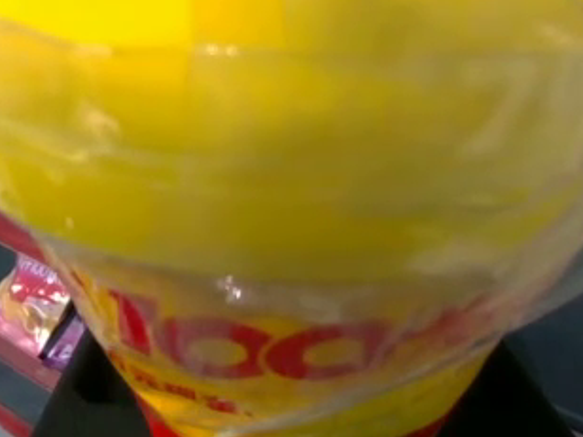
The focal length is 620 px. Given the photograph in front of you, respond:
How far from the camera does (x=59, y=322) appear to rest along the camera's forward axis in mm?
740

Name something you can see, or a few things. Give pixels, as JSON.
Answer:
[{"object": "clear cover", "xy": [264, 108]}]

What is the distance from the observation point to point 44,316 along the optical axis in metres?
0.740

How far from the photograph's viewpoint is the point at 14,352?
742mm

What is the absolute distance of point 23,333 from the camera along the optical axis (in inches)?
28.98

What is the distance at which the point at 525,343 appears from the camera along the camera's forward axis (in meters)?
0.268

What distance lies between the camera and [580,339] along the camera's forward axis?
0.268 m
